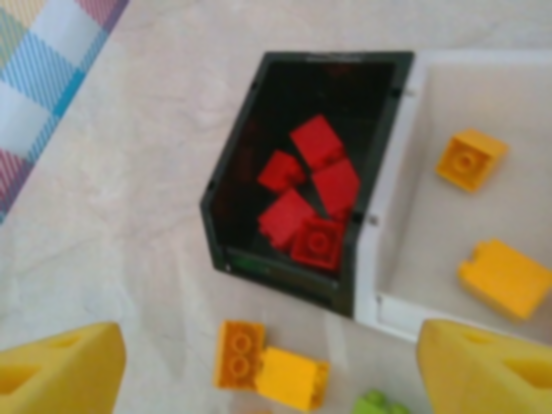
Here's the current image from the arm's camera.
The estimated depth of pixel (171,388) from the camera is 31.5 centimeters.
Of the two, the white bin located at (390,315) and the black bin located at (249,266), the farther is the black bin.
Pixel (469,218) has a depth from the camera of 26.8 centimeters.
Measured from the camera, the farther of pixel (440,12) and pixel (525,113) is pixel (440,12).
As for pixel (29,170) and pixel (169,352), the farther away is pixel (29,170).
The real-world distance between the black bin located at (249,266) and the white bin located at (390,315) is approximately 10.8 centimeters.
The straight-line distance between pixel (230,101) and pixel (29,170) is 38.7 centimeters.
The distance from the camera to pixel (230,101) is 41.0 centimeters.
